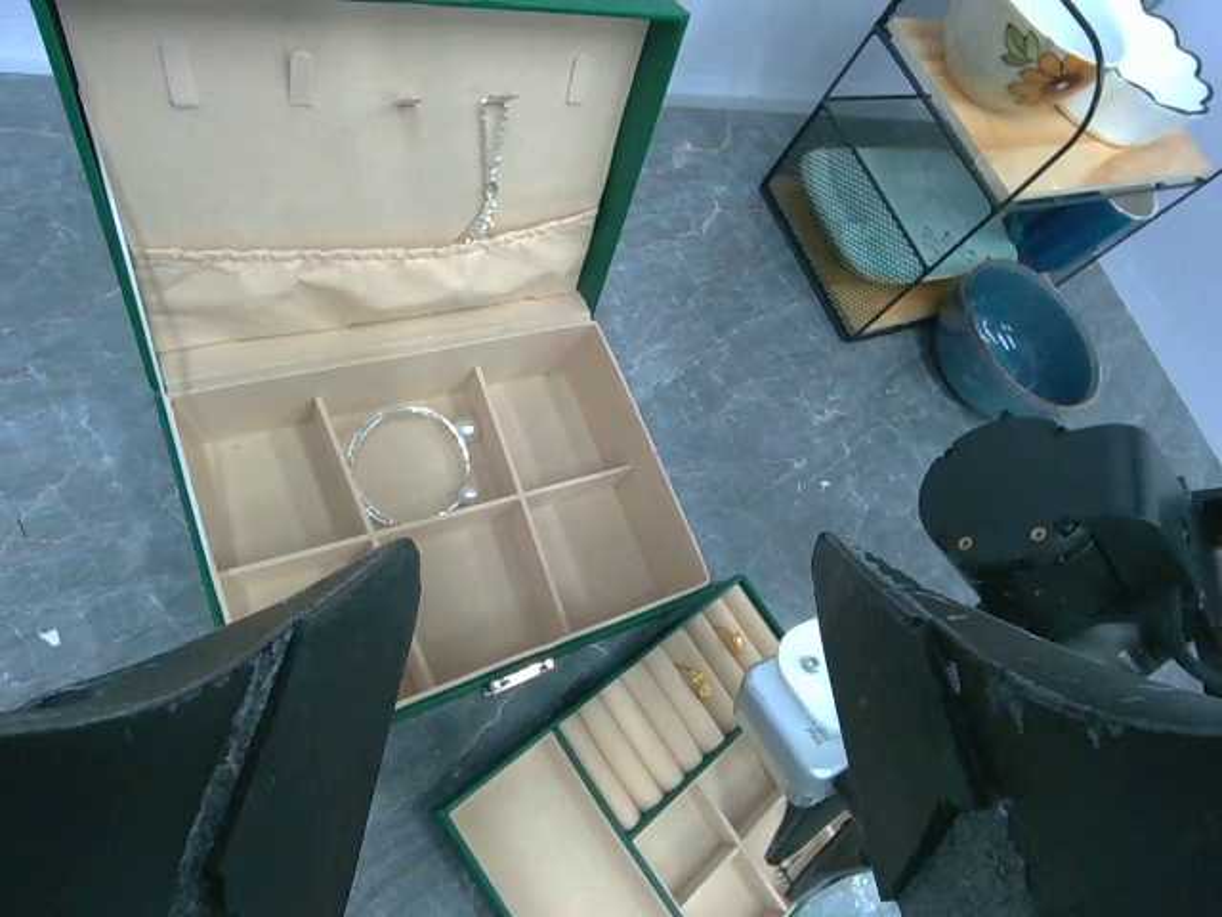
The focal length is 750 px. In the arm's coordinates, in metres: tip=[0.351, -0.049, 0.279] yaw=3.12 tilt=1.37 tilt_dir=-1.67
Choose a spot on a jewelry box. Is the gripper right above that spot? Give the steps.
Jewelry box: pixel (363, 201)
Going straight down, the gripper lands at: (434, 727)
Gap right in the image ≈ -0.070 m
Gap up in the image ≈ 0.201 m
Image right, in the arm's axes = (cos(yaw), sin(yaw)) = (cos(3.12), sin(3.12)) = (-1.000, 0.022)
Image up, in the arm's axes = (-sin(yaw), cos(yaw)) = (-0.022, -1.000)
Move = gap right × image right + gap up × image up = -0.070 × (-1.000, 0.022) + 0.201 × (-0.022, -1.000) = (0.066, -0.203) m
Goal = tip + move = (0.351, -0.049) + (0.066, -0.203) = (0.417, -0.252) m
Length of the move = √(0.066² + (-0.203)²) = 0.213 m
Lined up (within 0.02 m)? 0.213 ≥ 0.02, so no
